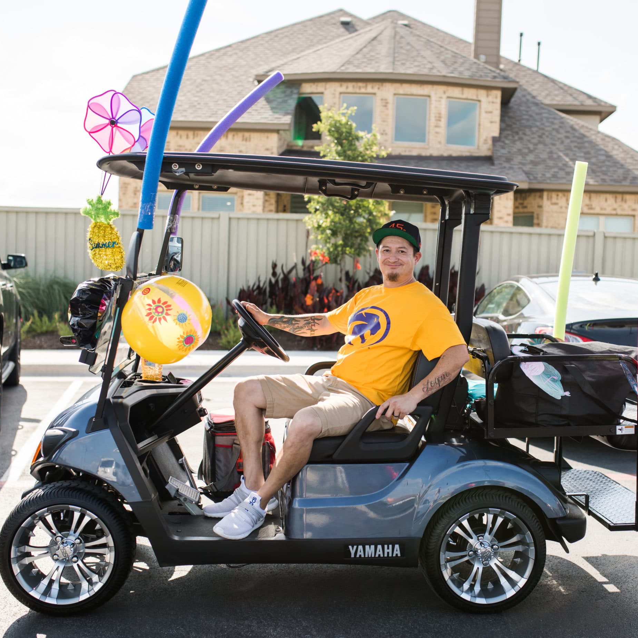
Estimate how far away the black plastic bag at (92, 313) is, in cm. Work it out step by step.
Edge pixels: (106, 276), (80, 346)
Actual size ≈ 30.9 cm
Size in the image = √((106 - 80)² + (346 - 276)²) = 75 px
Focal length ≈ 670 px
Distance = focal length · actual size / size in the image = 670 · 30.9 / 75 = 276.0 cm
